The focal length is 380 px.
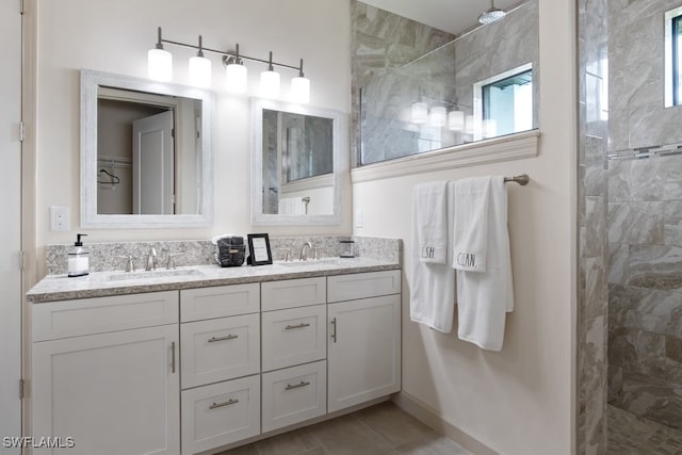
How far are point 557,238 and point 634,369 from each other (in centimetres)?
152

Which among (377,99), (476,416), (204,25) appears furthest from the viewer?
(377,99)

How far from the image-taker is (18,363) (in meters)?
1.81

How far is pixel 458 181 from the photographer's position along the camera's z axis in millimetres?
1913

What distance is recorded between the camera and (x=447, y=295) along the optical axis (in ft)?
6.46

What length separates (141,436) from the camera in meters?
1.65

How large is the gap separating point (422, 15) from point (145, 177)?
95.5 inches

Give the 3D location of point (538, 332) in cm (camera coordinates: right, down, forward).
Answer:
(86, 46, 165)

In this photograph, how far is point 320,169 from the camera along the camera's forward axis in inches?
107

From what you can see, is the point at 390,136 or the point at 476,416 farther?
the point at 390,136

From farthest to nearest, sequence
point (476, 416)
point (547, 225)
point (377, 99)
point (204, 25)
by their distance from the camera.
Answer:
point (377, 99)
point (204, 25)
point (476, 416)
point (547, 225)

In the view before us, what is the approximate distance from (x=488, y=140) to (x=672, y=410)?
1.94 m

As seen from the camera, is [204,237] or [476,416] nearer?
[476,416]

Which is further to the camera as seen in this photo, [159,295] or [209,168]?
[209,168]

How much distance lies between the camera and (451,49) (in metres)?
2.39

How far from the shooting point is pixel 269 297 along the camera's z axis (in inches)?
76.4

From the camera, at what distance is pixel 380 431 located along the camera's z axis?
2150 millimetres

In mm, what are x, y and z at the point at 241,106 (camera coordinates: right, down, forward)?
(-635, -774, 2418)

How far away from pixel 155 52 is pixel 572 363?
8.24 ft

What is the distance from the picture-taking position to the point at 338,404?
217cm

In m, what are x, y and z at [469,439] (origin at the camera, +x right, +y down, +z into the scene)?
(0.66, 1.09, 1.96)

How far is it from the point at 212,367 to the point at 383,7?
2762mm

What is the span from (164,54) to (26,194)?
1.00 m
